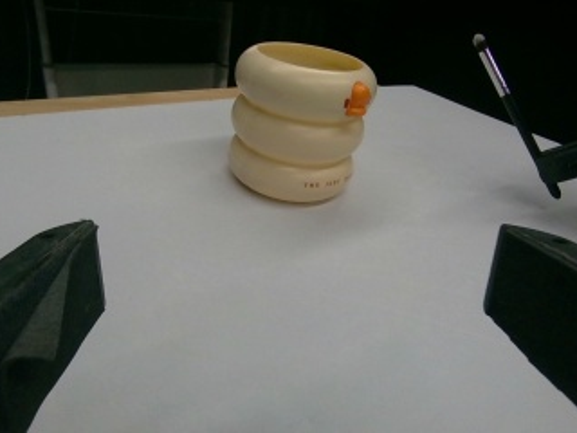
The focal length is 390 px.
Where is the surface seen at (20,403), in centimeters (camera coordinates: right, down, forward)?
(-4.3, 3.0, 5.9)

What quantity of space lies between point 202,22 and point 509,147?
5.089 feet

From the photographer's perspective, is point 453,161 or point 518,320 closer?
point 518,320

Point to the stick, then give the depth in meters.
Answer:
(507, 98), 0.332 meters

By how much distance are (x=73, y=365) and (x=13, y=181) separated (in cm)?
17.2

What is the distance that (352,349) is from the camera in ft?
0.656

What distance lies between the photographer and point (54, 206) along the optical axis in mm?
247

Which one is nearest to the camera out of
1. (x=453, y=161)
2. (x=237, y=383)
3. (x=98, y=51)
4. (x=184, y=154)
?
(x=237, y=383)

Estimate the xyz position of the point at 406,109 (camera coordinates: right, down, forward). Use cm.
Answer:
(16.7, -15.3, 57.3)

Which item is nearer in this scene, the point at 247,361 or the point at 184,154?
the point at 247,361

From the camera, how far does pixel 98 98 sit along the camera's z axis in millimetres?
467

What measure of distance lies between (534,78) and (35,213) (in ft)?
4.292

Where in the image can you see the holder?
(300, 123)

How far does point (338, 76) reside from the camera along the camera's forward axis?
255mm

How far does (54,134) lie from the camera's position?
0.333 metres

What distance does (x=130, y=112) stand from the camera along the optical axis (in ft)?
1.322

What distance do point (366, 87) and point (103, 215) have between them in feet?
0.634

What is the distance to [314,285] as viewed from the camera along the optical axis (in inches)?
9.15

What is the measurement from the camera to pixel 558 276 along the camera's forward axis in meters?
0.077
